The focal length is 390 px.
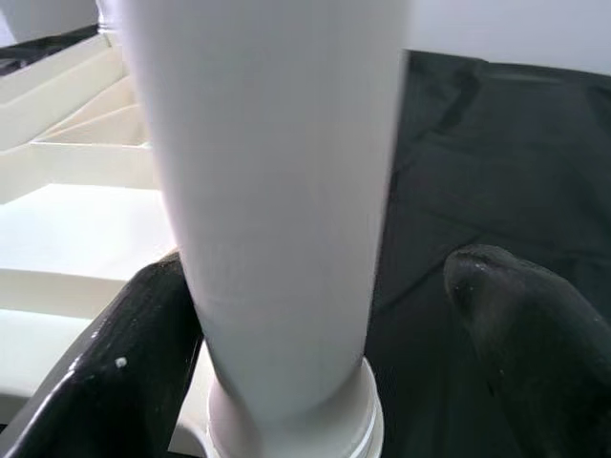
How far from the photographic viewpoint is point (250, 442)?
84mm

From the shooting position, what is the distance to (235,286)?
61mm

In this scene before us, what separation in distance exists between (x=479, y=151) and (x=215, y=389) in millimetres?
276

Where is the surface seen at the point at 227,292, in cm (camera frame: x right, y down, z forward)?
(-1.3, 1.1, 6.2)

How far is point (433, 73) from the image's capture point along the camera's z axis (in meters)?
0.427

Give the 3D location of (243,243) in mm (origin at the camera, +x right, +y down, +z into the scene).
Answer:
(-9, 3, 56)

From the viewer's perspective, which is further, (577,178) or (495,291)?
(577,178)

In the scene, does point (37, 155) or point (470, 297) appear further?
point (37, 155)

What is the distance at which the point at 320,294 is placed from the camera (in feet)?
0.201

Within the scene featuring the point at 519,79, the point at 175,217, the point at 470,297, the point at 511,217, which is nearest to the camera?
the point at 175,217

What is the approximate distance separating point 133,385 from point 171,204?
0.094 feet

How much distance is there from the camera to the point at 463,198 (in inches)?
9.64

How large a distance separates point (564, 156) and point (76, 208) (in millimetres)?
343

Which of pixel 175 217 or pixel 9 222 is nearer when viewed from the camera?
pixel 175 217

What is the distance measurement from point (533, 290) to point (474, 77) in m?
0.408

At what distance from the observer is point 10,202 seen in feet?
0.848

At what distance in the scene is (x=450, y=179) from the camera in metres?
0.265

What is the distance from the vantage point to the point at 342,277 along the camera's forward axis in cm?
6.2

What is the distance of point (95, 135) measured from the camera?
0.328 metres

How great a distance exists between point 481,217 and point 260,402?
0.195 metres

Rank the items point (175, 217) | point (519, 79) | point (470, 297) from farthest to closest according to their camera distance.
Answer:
point (519, 79), point (470, 297), point (175, 217)

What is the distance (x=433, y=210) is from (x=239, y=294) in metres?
0.197

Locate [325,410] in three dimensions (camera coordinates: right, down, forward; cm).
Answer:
(0.4, 3.8, 8.0)
